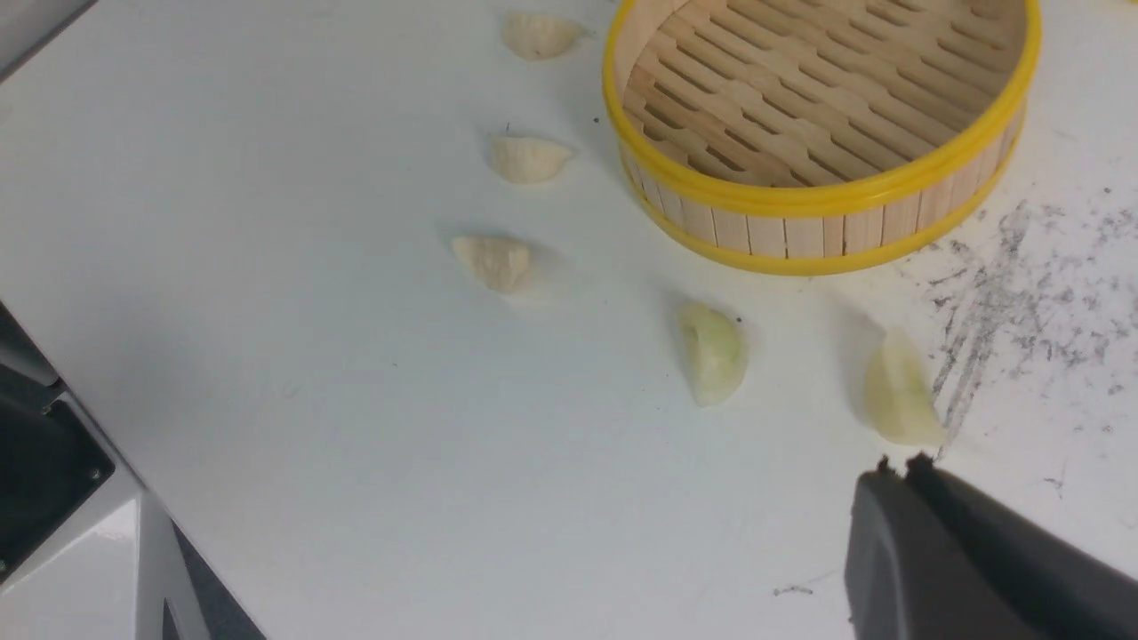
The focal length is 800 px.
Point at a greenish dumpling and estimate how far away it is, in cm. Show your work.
Position in the image: (900, 390)
Endpoints: (879, 345), (910, 445)
Span in pixels = sqrt((910 - 879)**2 + (445 - 345)**2) = 105 px
Real span ~ 4.7 cm
Depth = focal length * real span / span in pixels = 800 * 4.7 / 105 = 35.8 cm
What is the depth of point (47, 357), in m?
0.562
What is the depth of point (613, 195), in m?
0.494
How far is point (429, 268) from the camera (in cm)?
50.5
